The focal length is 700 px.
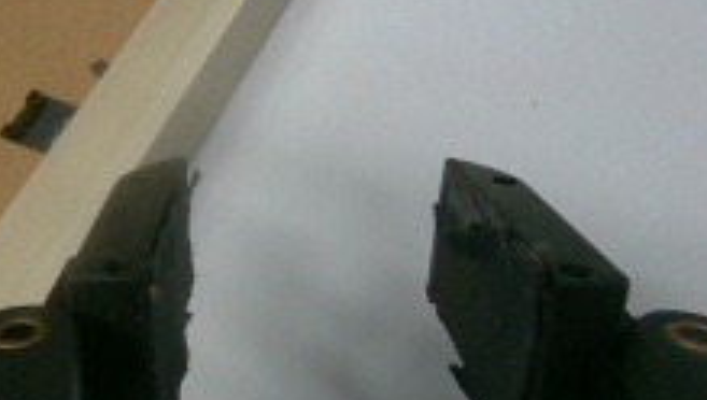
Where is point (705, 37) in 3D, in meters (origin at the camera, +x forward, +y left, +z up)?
(0.175, -0.080, 0.038)

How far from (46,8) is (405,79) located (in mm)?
97

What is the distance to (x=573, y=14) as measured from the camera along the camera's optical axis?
0.182 metres

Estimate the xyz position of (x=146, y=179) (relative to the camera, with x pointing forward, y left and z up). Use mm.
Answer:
(93, 28, 3)

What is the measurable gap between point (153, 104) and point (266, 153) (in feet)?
0.098

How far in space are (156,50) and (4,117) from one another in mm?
41

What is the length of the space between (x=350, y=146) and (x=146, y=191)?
0.082 metres

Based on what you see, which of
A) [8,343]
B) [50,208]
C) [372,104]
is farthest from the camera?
[372,104]

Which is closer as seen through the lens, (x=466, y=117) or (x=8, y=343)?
(x=8, y=343)

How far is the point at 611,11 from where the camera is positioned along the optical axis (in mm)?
181

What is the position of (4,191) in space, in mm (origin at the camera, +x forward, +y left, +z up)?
(148, 78, 2)

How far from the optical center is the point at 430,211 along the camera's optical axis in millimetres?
156

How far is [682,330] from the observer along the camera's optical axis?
7.4cm

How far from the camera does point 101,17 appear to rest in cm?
17.3

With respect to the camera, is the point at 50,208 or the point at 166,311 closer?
the point at 166,311

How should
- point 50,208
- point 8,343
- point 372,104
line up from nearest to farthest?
point 8,343 < point 50,208 < point 372,104

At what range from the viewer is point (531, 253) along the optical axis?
7.8 cm

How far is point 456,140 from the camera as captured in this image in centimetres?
16.5

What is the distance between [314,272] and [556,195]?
0.054 meters

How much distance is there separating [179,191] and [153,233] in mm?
14

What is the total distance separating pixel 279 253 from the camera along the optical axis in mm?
153

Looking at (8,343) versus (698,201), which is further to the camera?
(698,201)

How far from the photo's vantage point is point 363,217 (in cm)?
15.7
